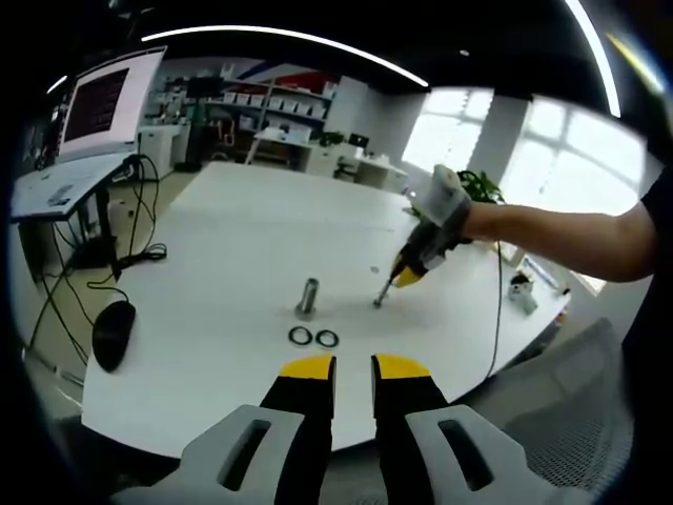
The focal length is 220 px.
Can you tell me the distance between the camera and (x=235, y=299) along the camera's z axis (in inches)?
12.54

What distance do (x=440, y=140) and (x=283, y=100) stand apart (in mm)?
3693

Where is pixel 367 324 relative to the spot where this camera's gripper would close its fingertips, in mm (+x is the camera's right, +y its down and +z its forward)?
(35, 69, 244)

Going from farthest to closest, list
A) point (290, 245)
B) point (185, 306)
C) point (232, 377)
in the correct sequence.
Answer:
point (290, 245) → point (185, 306) → point (232, 377)

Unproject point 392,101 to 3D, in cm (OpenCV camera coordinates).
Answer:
(113.1, -394.0, 469.1)

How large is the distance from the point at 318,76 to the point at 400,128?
8.098 feet

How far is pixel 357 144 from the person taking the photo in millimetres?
3666

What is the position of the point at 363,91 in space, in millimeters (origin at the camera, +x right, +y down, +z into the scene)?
(373, -4194, 4601)

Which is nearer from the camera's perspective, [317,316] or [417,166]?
[317,316]

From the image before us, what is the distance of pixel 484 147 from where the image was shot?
8.370ft

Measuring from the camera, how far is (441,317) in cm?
44.5

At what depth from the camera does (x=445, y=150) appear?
10.750ft

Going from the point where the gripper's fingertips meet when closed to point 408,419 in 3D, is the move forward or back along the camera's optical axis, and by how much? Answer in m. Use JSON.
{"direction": "back", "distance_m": 0.070}

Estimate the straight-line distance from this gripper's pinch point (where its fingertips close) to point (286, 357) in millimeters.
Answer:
186

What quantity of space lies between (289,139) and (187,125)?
1996 mm

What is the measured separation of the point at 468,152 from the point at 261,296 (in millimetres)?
3601

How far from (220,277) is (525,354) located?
734 millimetres

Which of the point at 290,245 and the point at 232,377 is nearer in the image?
the point at 232,377

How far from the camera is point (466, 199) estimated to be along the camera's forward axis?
278 mm

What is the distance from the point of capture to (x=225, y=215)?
0.529 m

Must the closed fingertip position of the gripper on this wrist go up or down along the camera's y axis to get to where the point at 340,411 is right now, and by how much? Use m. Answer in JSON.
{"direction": "down", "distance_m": 0.140}

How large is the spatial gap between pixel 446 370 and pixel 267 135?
3.369m

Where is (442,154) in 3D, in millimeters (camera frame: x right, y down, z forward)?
(1612, -1736, 3341)

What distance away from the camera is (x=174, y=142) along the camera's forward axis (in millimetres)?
2598

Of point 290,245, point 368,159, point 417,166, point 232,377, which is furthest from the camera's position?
point 417,166

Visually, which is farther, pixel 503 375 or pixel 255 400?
pixel 503 375

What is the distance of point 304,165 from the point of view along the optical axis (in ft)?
9.971
